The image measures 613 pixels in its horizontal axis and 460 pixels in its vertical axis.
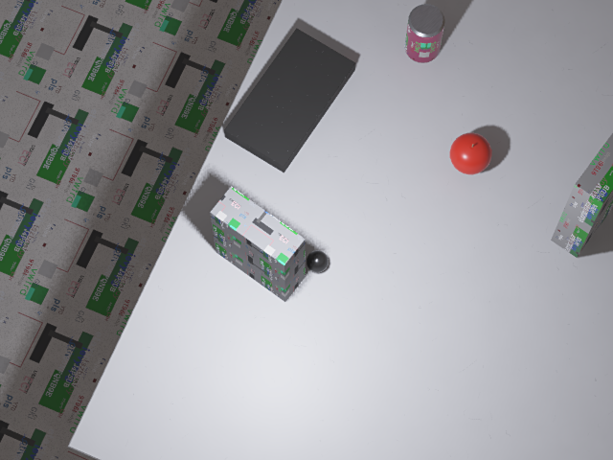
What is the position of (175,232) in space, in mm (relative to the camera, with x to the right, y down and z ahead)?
(-235, 4, 3203)

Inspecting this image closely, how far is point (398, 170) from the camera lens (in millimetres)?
3242

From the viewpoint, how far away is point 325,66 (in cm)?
326.8

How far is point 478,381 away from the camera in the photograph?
10.227ft

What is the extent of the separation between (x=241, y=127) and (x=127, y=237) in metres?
0.915

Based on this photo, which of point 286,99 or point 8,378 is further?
point 8,378

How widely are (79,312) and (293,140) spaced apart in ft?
3.264

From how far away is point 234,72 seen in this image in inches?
165.52

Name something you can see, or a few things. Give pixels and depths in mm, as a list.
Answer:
- can [424, 33]: 3196 mm
- box [289, 100]: 3247 mm

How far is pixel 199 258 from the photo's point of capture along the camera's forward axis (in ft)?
10.458

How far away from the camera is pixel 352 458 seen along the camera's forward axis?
307.3 centimetres

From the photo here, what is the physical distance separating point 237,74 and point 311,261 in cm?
114.9

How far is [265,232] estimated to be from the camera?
2.970 metres

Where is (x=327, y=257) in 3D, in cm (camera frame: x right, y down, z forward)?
(3.7, 4.8, 315.9)

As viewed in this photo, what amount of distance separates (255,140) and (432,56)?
1.206ft

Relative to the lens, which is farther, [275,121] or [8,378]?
[8,378]

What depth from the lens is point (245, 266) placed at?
313.5 centimetres

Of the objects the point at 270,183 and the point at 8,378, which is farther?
the point at 8,378
